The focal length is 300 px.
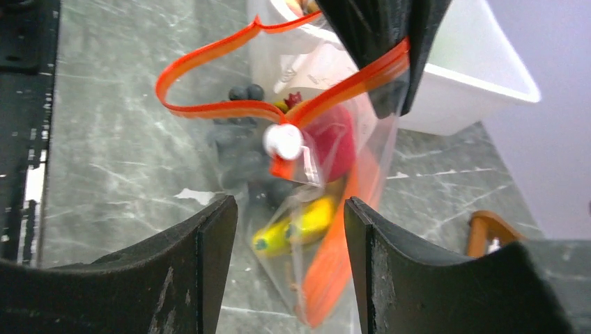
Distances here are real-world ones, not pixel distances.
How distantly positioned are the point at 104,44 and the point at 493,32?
57.3 cm

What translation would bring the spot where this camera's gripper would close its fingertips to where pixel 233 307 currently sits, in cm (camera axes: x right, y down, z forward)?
(-5.6, 11.2, 12.9)

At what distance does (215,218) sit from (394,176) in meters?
0.38

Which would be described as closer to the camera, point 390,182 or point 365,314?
point 365,314

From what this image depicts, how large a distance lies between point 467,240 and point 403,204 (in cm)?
12.0

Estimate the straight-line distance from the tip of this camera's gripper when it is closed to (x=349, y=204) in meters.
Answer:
0.03

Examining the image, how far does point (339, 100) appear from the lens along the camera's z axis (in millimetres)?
135

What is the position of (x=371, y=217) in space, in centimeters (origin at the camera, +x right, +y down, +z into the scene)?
(2.5, 1.9, 10.8)

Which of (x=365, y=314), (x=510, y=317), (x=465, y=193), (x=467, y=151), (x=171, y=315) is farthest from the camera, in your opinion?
(x=467, y=151)

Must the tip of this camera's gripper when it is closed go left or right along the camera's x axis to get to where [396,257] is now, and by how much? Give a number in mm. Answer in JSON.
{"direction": "right", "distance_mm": 28}

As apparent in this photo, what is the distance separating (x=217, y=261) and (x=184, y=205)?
8.14 inches

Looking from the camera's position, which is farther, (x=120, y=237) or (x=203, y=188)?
(x=203, y=188)

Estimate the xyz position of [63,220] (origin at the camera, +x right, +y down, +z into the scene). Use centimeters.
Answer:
(-20.2, 4.6, 25.4)

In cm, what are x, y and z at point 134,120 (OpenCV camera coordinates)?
(-17.7, -4.8, 31.9)

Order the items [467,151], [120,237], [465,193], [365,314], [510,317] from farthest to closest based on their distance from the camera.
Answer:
1. [467,151]
2. [465,193]
3. [120,237]
4. [365,314]
5. [510,317]

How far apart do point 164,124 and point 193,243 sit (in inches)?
10.96

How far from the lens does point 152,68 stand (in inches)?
14.08

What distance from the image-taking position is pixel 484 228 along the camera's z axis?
0.44 m

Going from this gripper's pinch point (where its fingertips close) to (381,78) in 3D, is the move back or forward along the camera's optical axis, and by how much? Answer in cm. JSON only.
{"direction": "back", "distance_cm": 2.1}

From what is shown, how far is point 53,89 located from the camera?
0.30m

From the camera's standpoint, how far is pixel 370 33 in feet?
0.45

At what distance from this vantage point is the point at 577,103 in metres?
0.49

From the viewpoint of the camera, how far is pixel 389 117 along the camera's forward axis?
0.14 meters

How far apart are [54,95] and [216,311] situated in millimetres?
310

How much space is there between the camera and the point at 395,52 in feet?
0.40

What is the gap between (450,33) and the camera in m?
0.57

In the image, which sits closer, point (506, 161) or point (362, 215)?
point (362, 215)
